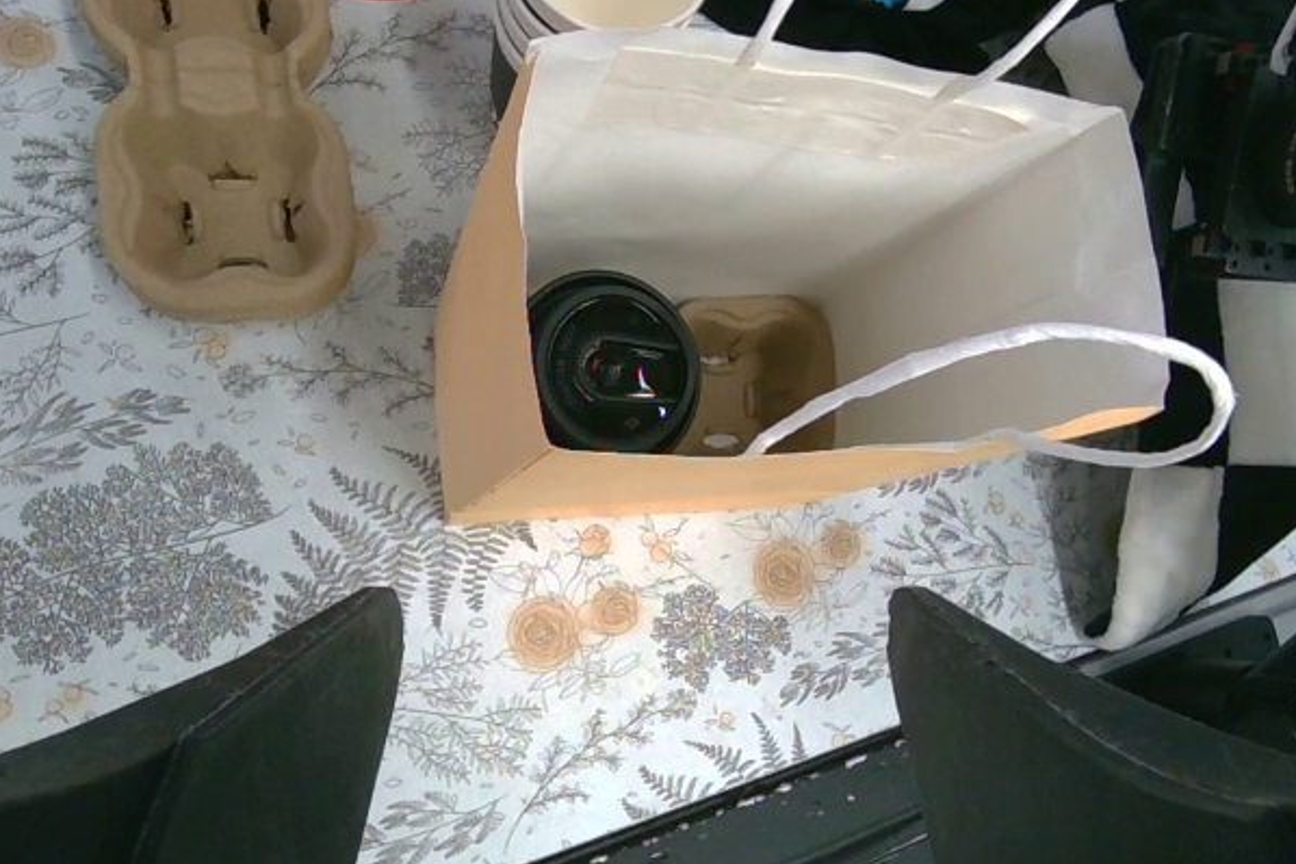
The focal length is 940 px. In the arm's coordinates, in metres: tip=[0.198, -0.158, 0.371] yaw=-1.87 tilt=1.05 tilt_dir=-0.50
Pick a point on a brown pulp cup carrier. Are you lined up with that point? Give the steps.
Brown pulp cup carrier: pixel (228, 217)
Spot straight below the gripper: (428, 608)
Gap right in the picture ≈ -0.106 m
Gap up in the picture ≈ 0.186 m
Picture right, in the arm's axes = (cos(yaw), sin(yaw)) = (cos(-1.87), sin(-1.87)) = (-0.295, -0.956)
Picture up, in the arm's axes = (-sin(yaw), cos(yaw)) = (0.956, -0.295)
Move = gap right × picture right + gap up × picture up = -0.106 × (-0.295, -0.956) + 0.186 × (0.956, -0.295) = (0.209, 0.046) m
New position = tip + move = (0.198, -0.158) + (0.209, 0.046) = (0.407, -0.112) m
Length of the move = √(0.209² + 0.046²) = 0.214 m
Lined up (within 0.02 m)? 0.214 ≥ 0.02, so no
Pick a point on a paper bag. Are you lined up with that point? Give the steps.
Paper bag: pixel (796, 174)
Spot straight below the gripper: (428, 608)
Gap right in the picture ≈ 0.112 m
Gap up in the picture ≈ 0.165 m
Picture right, in the arm's axes = (cos(yaw), sin(yaw)) = (cos(-1.87), sin(-1.87)) = (-0.295, -0.956)
Picture up, in the arm's axes = (-sin(yaw), cos(yaw)) = (0.956, -0.295)
Move = gap right × picture right + gap up × picture up = 0.112 × (-0.295, -0.956) + 0.165 × (0.956, -0.295) = (0.125, -0.156) m
New position = tip + move = (0.198, -0.158) + (0.125, -0.156) = (0.323, -0.314) m
Length of the move = √(0.125² + (-0.156)²) = 0.200 m
Lined up (within 0.02 m)? 0.200 ≥ 0.02, so no
